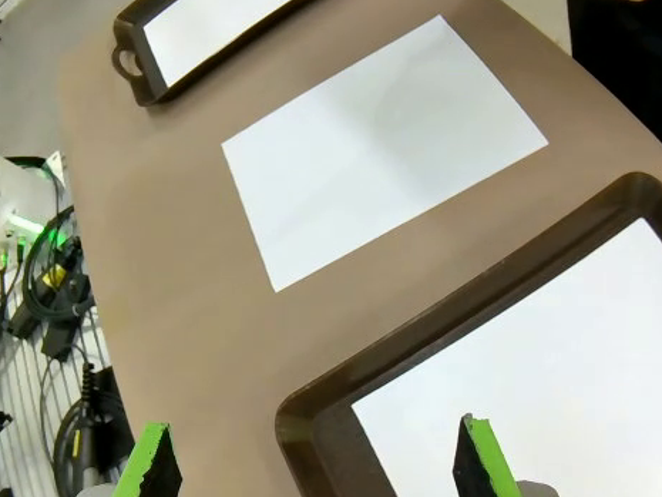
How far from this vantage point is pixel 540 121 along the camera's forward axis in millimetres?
455

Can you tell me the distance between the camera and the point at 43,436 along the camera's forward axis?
717mm

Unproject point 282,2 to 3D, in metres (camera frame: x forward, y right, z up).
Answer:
(0.649, -0.064, 0.338)

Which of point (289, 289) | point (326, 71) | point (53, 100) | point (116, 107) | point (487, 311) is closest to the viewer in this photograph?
point (487, 311)

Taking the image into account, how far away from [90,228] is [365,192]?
0.374m

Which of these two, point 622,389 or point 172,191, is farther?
point 172,191

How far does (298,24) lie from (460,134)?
28.3 cm

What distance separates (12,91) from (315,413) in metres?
3.279

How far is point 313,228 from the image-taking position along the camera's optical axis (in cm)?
50.2

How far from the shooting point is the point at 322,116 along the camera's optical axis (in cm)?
55.1

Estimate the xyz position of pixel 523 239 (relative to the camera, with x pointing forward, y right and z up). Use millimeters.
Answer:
(422, 165, 8)

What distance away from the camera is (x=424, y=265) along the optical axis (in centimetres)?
44.7

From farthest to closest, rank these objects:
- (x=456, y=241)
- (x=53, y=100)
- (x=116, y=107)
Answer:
(x=53, y=100) > (x=116, y=107) > (x=456, y=241)

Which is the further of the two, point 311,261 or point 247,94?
point 247,94

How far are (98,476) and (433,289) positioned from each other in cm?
52.0

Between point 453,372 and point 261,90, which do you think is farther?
point 261,90

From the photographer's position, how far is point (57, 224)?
85.1cm

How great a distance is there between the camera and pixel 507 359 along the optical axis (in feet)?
1.262

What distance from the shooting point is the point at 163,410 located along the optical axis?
1.606 ft

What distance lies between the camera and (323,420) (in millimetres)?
417

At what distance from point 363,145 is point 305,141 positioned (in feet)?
0.223

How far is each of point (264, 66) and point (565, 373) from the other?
0.489 m

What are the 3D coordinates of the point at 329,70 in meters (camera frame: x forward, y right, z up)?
(0.572, -0.001, 0.206)
